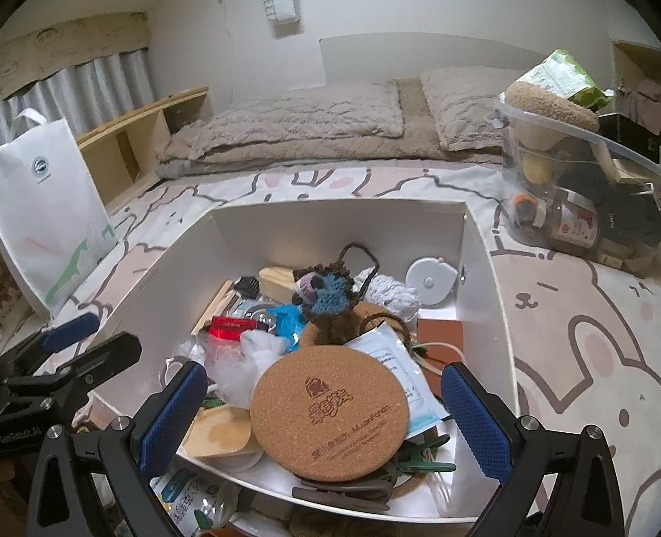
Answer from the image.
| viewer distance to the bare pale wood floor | No bare pale wood floor visible |
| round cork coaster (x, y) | x=330, y=407 |
